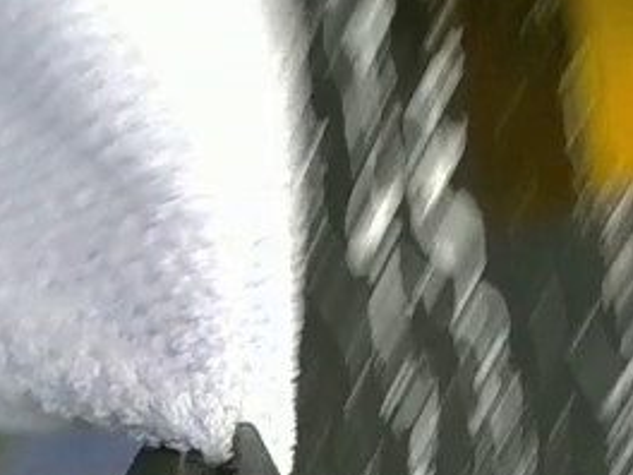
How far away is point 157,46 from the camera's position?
17.2 cm

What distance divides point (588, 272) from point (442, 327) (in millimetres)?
117

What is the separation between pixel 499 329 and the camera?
405 millimetres

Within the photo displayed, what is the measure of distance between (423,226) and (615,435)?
0.167 metres

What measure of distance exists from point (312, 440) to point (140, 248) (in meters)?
0.185

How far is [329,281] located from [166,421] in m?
0.204

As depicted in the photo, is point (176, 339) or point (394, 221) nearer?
point (176, 339)

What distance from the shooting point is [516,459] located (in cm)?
40.1

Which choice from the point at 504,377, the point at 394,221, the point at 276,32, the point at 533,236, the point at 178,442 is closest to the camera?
the point at 178,442

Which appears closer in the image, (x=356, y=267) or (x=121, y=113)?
(x=121, y=113)

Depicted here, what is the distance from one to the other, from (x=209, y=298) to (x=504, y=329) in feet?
0.927

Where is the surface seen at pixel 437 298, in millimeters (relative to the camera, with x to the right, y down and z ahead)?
(47, 25, 377)

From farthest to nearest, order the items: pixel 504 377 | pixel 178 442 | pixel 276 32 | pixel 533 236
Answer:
pixel 533 236 > pixel 504 377 > pixel 276 32 > pixel 178 442

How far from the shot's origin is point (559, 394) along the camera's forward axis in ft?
1.416

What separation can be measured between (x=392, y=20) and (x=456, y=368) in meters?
0.140

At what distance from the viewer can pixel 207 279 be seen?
0.146 metres

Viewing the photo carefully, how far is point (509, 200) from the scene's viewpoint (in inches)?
16.57

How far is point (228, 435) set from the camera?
5.13 inches

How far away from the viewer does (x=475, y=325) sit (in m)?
0.393

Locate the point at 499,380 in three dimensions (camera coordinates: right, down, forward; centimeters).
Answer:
(7.7, 6.1, 40.0)

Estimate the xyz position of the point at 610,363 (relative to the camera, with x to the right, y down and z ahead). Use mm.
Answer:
(142, 62, 466)

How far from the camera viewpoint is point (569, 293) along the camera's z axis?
1.465ft

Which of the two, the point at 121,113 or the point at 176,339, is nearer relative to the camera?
the point at 176,339
